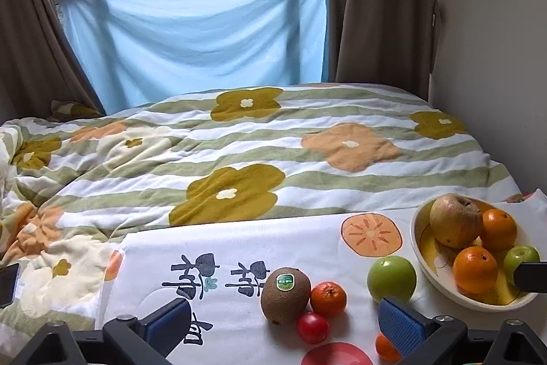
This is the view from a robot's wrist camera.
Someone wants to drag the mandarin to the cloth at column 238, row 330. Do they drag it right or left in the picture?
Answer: Left
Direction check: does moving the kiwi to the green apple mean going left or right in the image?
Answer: Right
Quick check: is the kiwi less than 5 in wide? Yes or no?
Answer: Yes
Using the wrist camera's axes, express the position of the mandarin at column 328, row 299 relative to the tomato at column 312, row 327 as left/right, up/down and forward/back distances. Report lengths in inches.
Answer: 0.7 in right, 0.9 in up and 0.7 in forward
